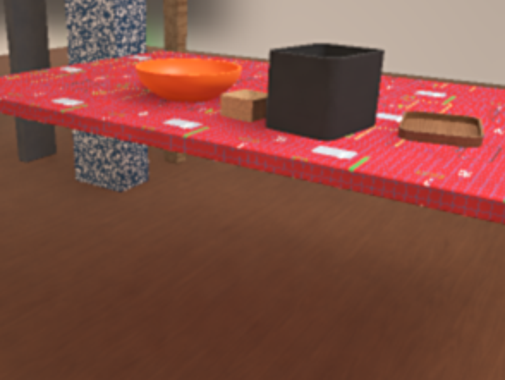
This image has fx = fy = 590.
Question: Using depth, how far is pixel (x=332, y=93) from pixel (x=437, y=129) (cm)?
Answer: About 21 centimeters.

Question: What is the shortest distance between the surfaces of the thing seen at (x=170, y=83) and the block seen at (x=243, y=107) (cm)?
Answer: About 4 centimeters.

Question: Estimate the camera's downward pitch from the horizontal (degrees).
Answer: About 20°.

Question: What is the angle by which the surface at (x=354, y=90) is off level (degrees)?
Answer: About 90°.

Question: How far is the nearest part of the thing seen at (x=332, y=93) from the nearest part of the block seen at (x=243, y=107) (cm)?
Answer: About 3 centimeters.

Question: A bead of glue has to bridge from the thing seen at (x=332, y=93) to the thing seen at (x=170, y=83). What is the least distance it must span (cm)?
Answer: About 14 centimeters.

